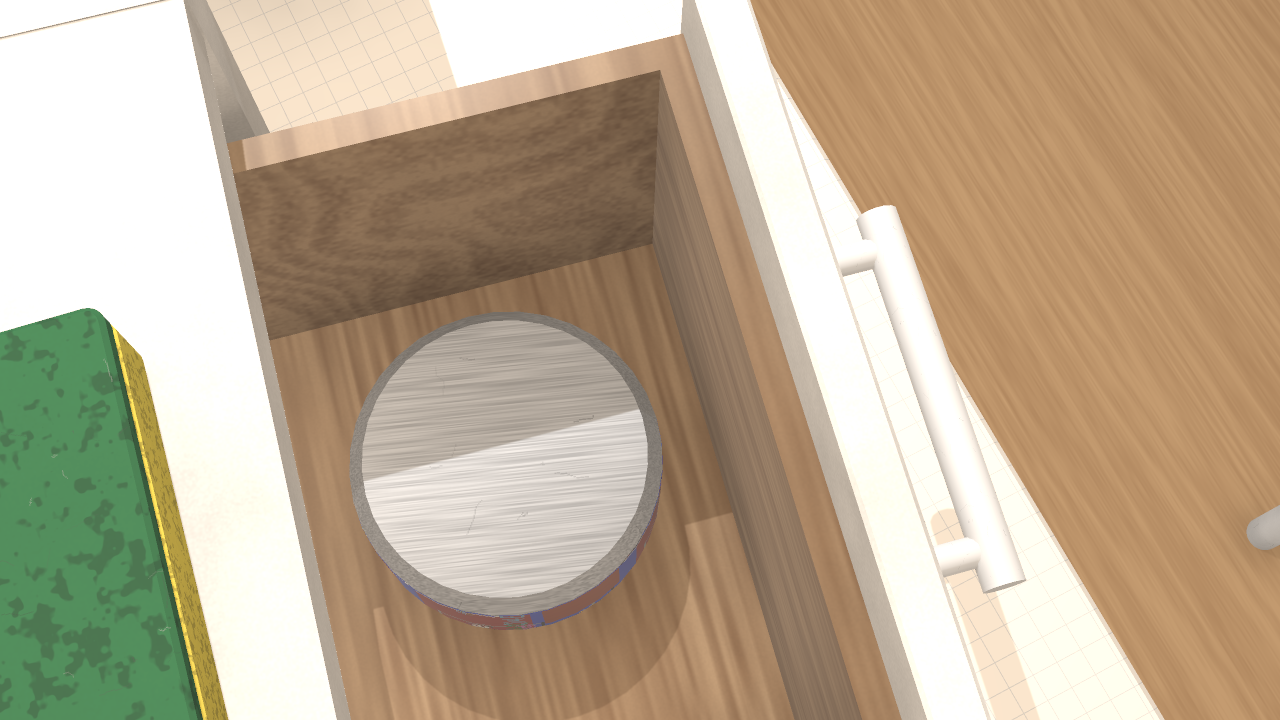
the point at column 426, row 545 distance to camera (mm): 421
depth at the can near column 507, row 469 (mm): 427
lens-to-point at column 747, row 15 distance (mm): 355
